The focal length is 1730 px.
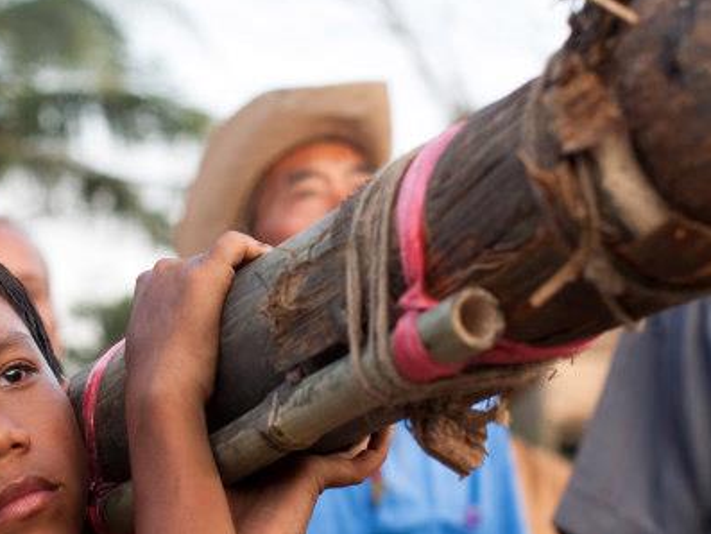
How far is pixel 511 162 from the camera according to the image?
1.32m

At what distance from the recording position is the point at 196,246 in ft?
12.2

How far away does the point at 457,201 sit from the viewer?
138cm

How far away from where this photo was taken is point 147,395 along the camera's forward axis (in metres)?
1.60

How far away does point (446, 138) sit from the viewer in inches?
57.1

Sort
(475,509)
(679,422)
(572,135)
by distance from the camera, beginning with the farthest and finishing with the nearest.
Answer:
(475,509) → (679,422) → (572,135)

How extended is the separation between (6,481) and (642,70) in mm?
756

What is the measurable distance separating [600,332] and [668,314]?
172 centimetres

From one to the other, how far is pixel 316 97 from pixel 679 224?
2503 millimetres

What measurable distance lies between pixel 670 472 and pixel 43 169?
15.9m

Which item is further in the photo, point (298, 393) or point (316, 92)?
point (316, 92)

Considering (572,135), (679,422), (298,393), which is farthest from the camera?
(679,422)

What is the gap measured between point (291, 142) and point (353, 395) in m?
2.35

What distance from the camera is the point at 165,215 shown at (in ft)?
61.5

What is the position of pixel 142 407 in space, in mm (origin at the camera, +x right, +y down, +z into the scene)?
(-199, 132, 1605)

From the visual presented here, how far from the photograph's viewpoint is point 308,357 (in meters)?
1.51

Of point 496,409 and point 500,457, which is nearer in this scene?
point 496,409

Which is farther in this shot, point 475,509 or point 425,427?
point 475,509

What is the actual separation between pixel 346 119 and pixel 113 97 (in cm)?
1450

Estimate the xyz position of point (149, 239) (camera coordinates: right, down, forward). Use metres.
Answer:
(-2.24, -0.30, 18.75)

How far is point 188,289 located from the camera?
165 cm

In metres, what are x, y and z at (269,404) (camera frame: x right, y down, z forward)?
(-0.08, 0.12, 1.54)

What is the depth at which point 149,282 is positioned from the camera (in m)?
1.71
